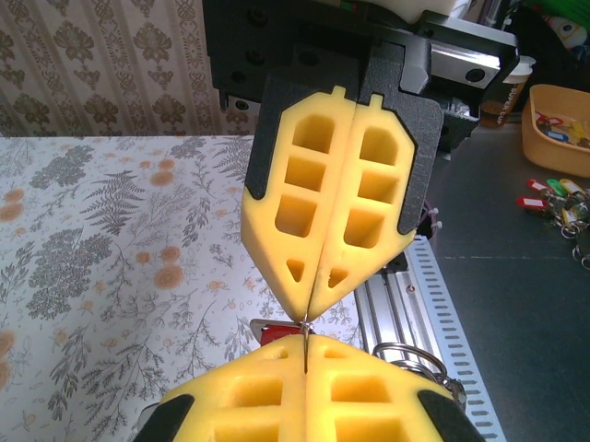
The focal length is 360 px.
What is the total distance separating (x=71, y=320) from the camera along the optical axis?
1.473 feet

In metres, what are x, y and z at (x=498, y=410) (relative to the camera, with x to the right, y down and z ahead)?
(0.222, 0.210, 0.394)

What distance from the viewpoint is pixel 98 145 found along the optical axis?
700 millimetres

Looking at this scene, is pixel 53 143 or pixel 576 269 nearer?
pixel 576 269

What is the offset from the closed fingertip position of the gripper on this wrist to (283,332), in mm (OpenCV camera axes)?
(-6, -1, 14)

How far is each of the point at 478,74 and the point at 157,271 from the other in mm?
480

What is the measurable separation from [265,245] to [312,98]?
0.043 metres

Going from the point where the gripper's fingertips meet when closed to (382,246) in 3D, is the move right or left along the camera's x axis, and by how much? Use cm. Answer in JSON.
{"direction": "right", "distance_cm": 2.2}

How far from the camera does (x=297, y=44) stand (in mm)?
105

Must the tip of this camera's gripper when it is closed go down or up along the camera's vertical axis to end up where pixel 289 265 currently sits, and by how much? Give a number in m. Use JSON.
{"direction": "up", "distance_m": 0.022}

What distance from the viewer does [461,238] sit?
1.857 feet

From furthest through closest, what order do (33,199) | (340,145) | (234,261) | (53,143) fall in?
(53,143), (33,199), (234,261), (340,145)

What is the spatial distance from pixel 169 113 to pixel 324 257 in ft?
2.508

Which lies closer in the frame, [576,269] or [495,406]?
[495,406]

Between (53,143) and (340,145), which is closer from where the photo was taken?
(340,145)

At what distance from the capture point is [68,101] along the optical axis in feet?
2.414

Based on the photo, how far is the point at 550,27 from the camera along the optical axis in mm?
1104

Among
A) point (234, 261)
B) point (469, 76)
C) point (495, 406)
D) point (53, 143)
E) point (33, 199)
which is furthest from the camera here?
point (53, 143)

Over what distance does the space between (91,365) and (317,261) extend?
16.86 inches

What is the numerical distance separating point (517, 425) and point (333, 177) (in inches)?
17.04

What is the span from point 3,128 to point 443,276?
3.066 feet

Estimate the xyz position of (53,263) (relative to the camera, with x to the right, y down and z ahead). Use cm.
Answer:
(-35.0, 6.0, 50.7)

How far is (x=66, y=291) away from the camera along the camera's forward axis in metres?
0.478

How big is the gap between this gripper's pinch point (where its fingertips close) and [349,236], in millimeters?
37

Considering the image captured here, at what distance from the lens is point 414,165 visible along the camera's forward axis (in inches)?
4.00

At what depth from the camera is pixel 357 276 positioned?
0.328ft

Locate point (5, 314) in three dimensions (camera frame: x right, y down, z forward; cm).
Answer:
(-37.1, 11.8, 45.2)
